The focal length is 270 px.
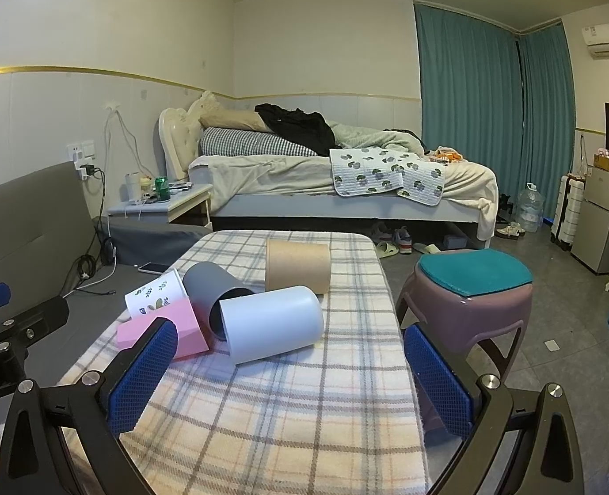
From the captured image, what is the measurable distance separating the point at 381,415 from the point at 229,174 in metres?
1.54

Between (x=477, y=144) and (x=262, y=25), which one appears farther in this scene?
(x=477, y=144)

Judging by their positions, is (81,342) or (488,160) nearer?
(81,342)

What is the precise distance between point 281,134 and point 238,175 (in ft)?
1.38

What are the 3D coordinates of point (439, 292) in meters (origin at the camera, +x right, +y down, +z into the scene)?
(0.269, 0.091, 0.494)

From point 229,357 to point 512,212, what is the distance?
326.6 centimetres

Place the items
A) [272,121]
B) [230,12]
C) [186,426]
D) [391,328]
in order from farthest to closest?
[230,12]
[272,121]
[391,328]
[186,426]

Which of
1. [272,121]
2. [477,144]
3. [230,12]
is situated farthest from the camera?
[477,144]

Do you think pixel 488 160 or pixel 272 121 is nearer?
pixel 272 121

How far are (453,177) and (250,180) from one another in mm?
1204

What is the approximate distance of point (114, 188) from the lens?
1117 mm

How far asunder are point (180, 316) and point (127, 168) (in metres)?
1.34

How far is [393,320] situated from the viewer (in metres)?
0.34

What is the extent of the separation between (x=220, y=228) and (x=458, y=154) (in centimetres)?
177.9

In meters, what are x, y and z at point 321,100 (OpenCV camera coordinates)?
(0.197, -1.582, 2.632)

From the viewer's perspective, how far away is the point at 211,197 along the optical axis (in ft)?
5.13

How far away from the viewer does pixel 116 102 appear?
1.01 metres

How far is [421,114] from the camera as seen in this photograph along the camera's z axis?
2.59 m

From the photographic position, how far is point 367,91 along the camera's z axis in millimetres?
2557

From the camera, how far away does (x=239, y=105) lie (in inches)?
105.74

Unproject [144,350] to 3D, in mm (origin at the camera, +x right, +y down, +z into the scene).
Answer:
(-54, 36, 77)

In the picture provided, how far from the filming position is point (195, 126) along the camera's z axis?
1682mm

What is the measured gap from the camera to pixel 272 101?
8.744ft
